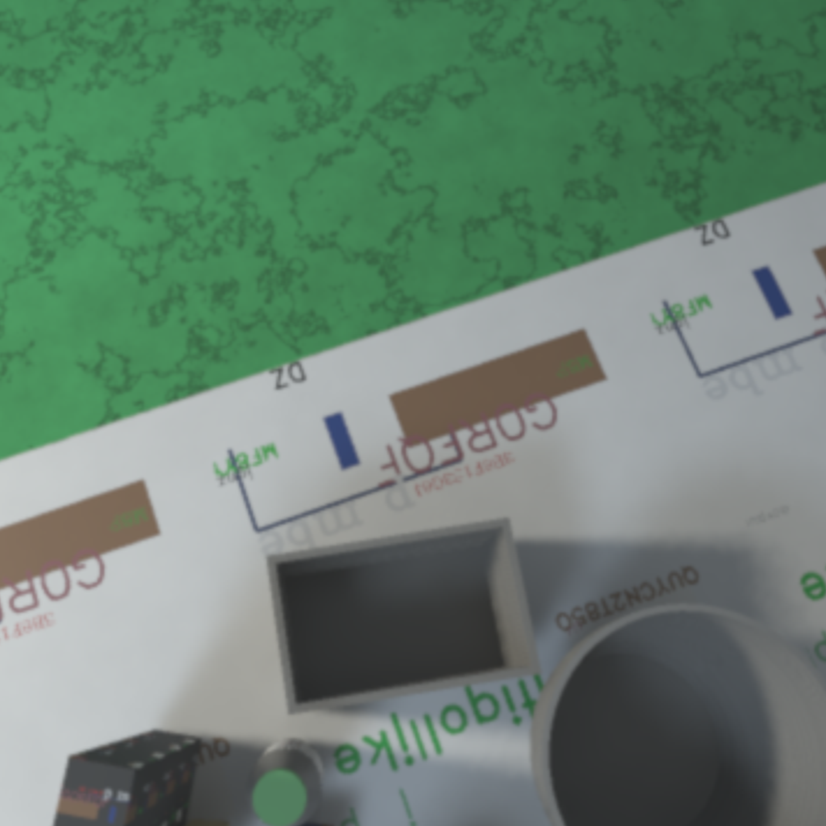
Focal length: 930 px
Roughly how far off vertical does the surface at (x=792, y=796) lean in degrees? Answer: 9
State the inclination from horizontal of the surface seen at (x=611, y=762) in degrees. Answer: 0
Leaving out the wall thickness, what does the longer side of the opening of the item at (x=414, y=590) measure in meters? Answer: 0.15
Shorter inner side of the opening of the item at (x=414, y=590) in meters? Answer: 0.09
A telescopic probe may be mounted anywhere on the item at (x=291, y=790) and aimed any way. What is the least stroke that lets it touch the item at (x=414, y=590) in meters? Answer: 0.02
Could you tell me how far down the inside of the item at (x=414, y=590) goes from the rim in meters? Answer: 0.10
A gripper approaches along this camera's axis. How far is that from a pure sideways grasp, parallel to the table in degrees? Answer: 74
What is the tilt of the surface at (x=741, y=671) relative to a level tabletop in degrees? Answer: 80
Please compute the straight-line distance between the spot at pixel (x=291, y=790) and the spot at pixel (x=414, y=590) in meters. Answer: 0.21
